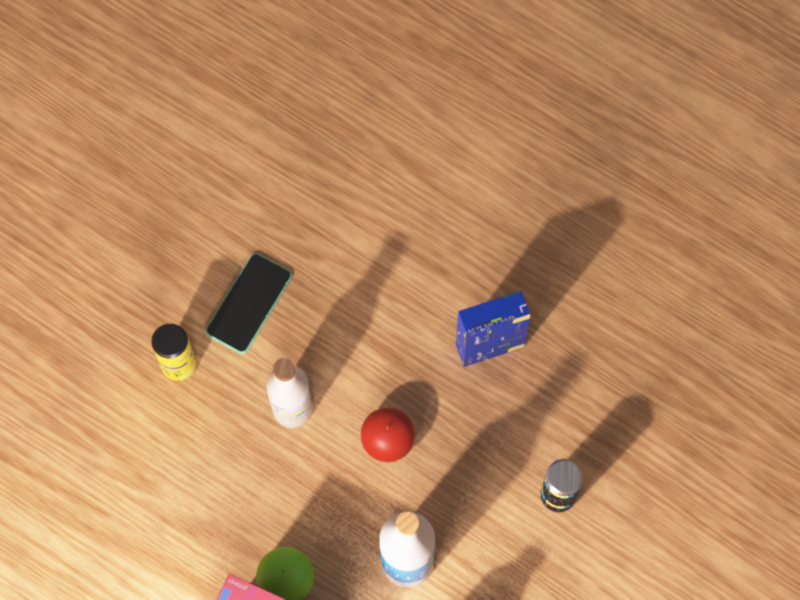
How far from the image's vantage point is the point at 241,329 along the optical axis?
3123 mm

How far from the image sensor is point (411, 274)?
124.23 inches

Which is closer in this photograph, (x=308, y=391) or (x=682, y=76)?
(x=308, y=391)

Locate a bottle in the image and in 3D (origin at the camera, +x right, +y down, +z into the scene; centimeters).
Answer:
(407, 549), at (1.0, 33.7, 280.8)

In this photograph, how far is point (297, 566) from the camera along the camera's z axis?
295.5 centimetres

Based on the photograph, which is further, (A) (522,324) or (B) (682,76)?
(B) (682,76)

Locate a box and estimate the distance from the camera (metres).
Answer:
(492, 328), 2.955 metres

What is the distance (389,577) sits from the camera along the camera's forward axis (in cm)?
299.5

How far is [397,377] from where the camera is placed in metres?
3.109

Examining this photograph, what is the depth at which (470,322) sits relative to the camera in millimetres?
2946

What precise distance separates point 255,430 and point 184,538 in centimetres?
19.1

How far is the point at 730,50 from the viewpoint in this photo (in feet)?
10.695

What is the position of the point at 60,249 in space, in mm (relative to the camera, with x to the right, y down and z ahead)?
(-518, -77, 3169)

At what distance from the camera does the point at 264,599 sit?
2806 millimetres

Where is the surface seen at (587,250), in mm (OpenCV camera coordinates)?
(285, -75, 3165)

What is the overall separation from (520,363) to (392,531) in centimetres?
41.8

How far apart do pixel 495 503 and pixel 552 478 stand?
154 mm

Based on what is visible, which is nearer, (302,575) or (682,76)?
(302,575)

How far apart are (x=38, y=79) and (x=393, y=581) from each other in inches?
38.07
